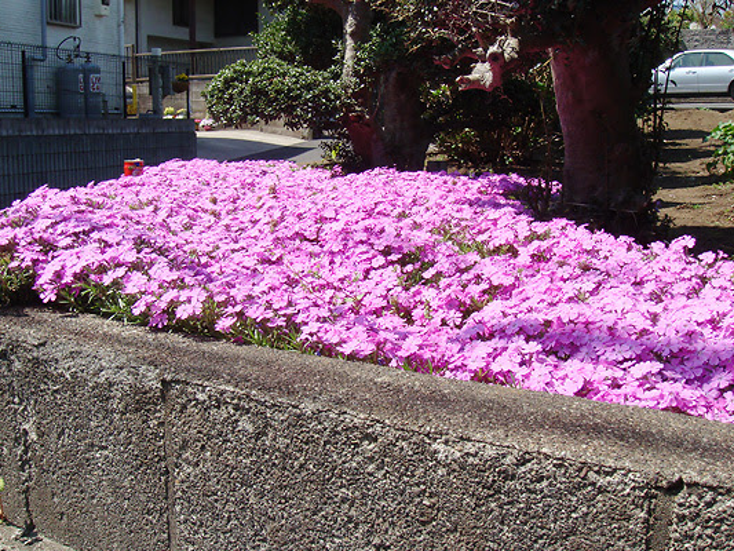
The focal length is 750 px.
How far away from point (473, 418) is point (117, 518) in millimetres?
1387

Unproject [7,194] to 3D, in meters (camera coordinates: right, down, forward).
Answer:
(-4.60, -1.03, 9.67)

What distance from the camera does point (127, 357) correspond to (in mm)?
2514

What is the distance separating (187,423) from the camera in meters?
2.39

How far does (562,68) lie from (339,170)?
3.23 metres

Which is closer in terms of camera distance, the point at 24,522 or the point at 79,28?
the point at 24,522

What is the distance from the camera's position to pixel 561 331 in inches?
106

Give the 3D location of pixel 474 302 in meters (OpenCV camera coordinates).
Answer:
(0.45, 0.11, 3.12)

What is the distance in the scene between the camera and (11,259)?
3.56 m

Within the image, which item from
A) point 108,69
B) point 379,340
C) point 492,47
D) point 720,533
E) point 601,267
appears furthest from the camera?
point 108,69

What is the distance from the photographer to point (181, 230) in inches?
173

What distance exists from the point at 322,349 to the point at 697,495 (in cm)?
143

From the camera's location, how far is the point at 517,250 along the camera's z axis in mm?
3962

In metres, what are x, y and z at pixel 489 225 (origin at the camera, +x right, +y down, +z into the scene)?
(0.73, -0.30, 4.46)

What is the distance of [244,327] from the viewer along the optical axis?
9.56ft

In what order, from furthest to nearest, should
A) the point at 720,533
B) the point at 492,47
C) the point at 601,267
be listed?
the point at 492,47
the point at 601,267
the point at 720,533

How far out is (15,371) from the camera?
2.78 metres

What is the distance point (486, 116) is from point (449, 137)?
1.85m

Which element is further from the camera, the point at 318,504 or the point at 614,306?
the point at 614,306

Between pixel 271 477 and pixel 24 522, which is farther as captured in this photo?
pixel 24 522

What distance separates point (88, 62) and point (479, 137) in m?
7.44

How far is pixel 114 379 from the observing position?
2.53 metres

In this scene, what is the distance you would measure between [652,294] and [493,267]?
2.21 ft
